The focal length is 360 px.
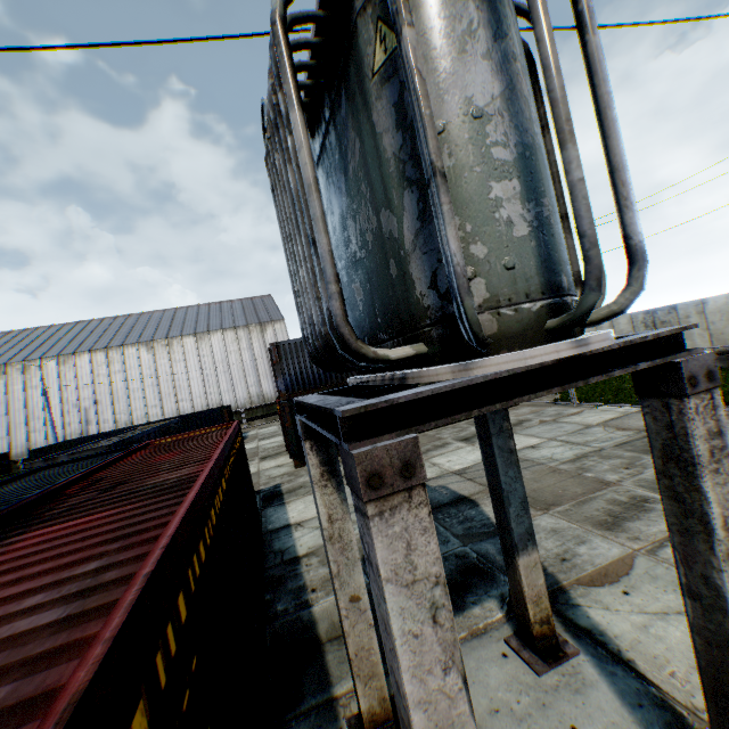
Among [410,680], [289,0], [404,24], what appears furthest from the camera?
[289,0]

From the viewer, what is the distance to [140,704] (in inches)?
60.8

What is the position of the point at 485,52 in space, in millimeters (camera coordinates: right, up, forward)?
(703, 1806, 2113)

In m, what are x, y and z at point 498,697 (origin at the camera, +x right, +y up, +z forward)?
(1.46, -3.64, 3.98)

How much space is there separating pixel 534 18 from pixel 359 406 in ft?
6.77

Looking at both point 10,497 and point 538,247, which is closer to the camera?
point 538,247

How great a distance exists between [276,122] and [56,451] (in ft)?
98.8

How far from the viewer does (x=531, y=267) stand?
2107 mm

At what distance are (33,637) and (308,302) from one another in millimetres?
2517

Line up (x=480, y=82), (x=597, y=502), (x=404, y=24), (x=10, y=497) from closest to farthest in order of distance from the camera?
(x=404, y=24) → (x=480, y=82) → (x=10, y=497) → (x=597, y=502)

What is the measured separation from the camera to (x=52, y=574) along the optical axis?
2.47 meters

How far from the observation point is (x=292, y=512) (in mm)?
10969

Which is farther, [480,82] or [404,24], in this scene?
[480,82]

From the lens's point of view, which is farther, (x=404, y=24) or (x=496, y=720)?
(x=496, y=720)

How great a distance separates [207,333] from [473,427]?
1343 inches

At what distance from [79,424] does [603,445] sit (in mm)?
43388

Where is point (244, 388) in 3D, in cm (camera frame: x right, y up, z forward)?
(-1337, -273, 4056)

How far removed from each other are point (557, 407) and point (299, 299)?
56.5 ft

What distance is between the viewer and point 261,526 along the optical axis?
10320mm

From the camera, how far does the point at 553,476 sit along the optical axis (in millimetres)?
9484

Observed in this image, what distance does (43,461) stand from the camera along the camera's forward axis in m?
12.5

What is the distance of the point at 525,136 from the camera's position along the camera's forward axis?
2.16 metres

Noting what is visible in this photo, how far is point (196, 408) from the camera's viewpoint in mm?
38844
